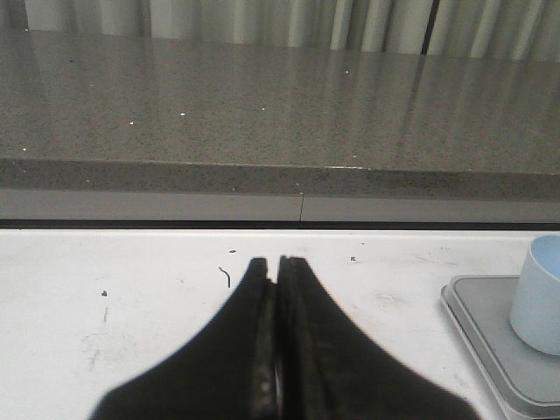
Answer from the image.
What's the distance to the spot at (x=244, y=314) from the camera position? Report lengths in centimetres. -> 8.8 cm.
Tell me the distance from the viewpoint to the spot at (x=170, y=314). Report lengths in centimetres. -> 42.7 cm.
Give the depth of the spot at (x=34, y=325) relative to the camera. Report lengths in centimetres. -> 40.2 cm.
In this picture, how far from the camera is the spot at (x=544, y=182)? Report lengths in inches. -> 22.0 in.
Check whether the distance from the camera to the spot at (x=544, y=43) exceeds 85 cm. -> Yes.
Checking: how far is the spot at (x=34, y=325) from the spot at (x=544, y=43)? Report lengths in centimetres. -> 132.7 cm.
